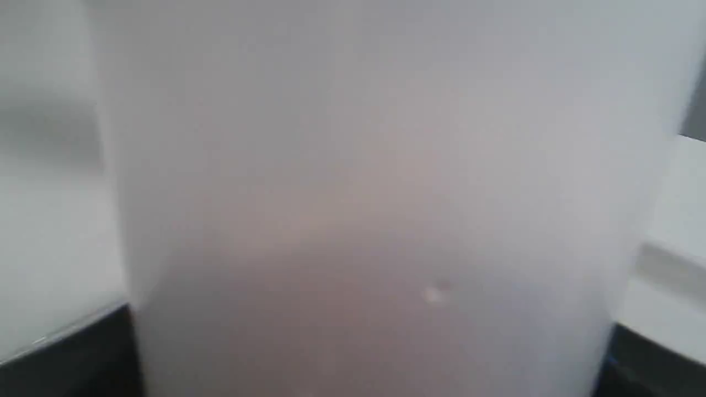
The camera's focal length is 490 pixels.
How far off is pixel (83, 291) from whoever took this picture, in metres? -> 0.179 m
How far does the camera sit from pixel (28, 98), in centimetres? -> 32.6 cm
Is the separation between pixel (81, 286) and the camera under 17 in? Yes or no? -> Yes
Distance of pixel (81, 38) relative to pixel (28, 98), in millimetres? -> 147 mm
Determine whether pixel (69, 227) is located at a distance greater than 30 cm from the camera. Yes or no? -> No
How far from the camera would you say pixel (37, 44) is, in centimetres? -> 42.2 cm
